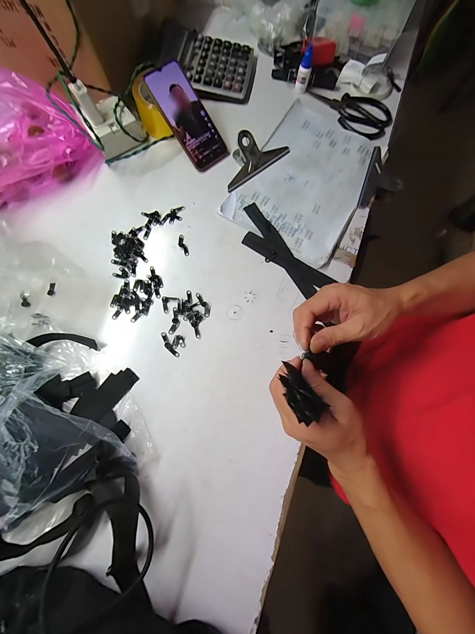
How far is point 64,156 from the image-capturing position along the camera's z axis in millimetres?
429

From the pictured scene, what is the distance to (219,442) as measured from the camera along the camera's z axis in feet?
1.128

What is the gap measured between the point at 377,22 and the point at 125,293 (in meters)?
0.732

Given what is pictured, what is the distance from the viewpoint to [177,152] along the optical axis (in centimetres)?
45.6

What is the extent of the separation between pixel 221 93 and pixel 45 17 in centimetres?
29.1

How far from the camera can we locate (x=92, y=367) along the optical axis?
36.9 centimetres

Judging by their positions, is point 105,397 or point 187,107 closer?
point 105,397

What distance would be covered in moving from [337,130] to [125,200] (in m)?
0.442

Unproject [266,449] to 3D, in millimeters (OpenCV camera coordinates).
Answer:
(41, 188, 343)

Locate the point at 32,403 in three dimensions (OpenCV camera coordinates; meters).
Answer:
(-0.221, 0.094, 0.261)

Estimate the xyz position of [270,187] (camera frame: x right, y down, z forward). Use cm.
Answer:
(6.0, -24.0, 44.8)

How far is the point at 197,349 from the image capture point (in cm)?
38.0

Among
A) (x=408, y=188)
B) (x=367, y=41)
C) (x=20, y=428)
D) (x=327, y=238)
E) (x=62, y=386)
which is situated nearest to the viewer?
(x=20, y=428)

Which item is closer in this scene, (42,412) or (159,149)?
(42,412)

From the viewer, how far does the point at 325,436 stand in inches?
9.42

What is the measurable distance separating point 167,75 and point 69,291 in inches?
15.96

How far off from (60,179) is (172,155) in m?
0.218

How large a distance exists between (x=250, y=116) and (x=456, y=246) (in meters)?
1.457

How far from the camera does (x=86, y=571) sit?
0.304 m

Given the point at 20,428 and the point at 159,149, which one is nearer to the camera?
the point at 20,428

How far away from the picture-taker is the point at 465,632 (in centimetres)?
21.5

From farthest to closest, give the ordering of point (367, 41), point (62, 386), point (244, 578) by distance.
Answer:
point (367, 41) > point (62, 386) > point (244, 578)

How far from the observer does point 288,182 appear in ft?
1.493
